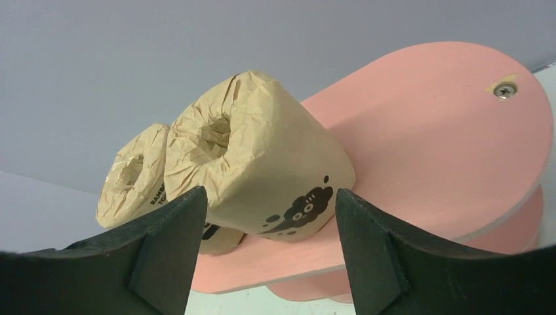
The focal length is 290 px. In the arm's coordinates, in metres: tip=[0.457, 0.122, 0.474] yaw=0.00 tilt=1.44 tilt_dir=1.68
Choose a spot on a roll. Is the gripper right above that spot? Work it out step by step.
Roll: at (252, 149)
Where the gripper would land: (354, 235)
Gap right in the picture ≈ -0.008 m
Gap up in the picture ≈ 0.026 m
Picture right, in the arm's axes = (cos(yaw), sin(yaw)) = (cos(0.00), sin(0.00)) = (1.000, 0.000)
Picture up, in the arm's axes = (-sin(yaw), cos(yaw)) = (0.000, 1.000)
Move = gap right * picture right + gap up * picture up = -0.008 * (1.000, 0.000) + 0.026 * (0.000, 1.000) = (-0.008, 0.026) m
New position = tip + move = (0.457, 0.122) + (-0.008, 0.026) = (0.449, 0.148) m
Length of the move = sqrt((-0.008)^2 + 0.026^2) = 0.027 m
Lined up (within 0.02 m)? 0.027 >= 0.02, so no
